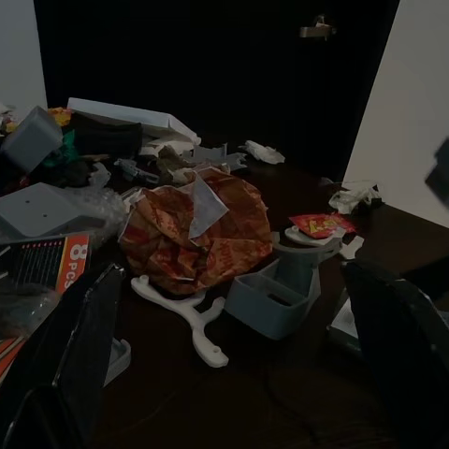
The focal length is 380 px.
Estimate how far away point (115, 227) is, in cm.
37.8
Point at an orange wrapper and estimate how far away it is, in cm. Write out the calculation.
Position in the image: (184, 266)
Edges: (126, 256), (266, 208)
Apparent span = √((266 - 126)² + (256 - 208)²) = 148 px
Real span ≈ 13.4 cm
Depth = focal length · real span / apparent span = 380 · 13.4 / 148 = 34.4 cm
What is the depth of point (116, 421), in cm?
22.3
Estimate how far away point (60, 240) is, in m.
0.266
